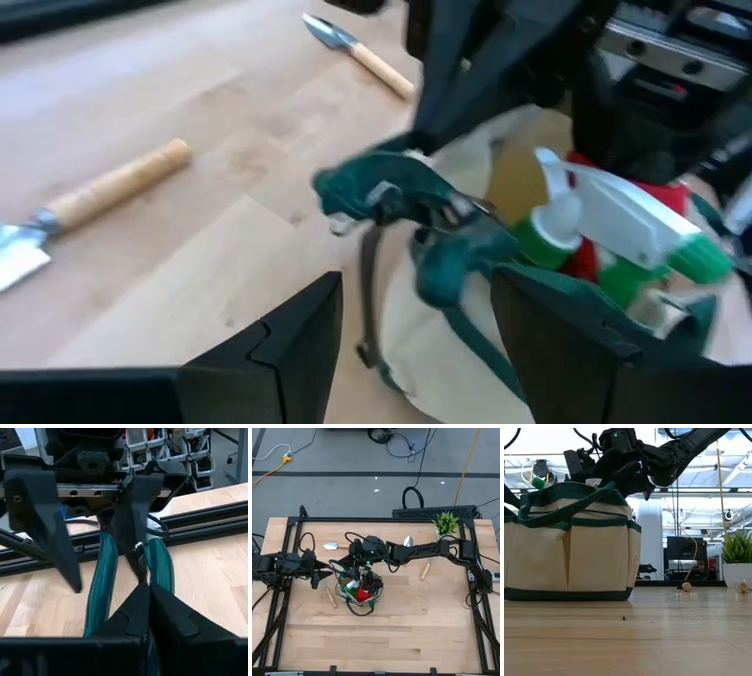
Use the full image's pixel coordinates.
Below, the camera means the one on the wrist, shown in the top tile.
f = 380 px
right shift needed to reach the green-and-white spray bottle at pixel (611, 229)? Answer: Yes.
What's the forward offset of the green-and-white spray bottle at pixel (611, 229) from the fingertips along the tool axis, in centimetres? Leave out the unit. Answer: 4.6
